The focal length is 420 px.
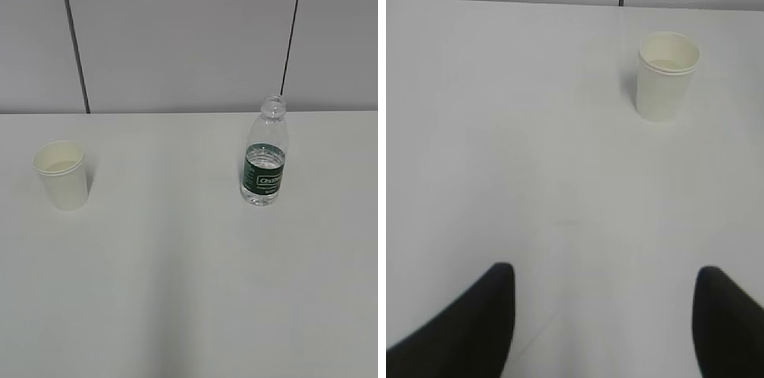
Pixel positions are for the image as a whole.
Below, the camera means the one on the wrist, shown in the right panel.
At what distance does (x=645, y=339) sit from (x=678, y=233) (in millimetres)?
106

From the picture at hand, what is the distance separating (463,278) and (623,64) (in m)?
0.35

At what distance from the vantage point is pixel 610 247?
38.4 cm

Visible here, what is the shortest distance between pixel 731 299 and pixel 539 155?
0.37 metres

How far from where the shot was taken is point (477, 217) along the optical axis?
401 mm

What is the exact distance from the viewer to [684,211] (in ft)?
1.35

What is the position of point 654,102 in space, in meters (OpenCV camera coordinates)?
(0.088, -0.097, 0.460)

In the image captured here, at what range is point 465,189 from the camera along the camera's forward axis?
0.42m

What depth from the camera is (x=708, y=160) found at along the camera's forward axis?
0.45 metres

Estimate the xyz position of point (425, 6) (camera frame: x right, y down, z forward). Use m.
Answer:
(-0.219, -0.269, 0.624)

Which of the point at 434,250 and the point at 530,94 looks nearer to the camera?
the point at 434,250

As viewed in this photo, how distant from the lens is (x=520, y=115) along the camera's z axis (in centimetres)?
48.8

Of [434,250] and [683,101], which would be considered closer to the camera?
[434,250]

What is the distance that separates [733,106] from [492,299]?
0.48 m

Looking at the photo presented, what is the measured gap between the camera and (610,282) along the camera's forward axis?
36.3cm

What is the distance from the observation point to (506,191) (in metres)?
0.42

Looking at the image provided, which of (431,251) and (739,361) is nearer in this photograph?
(739,361)
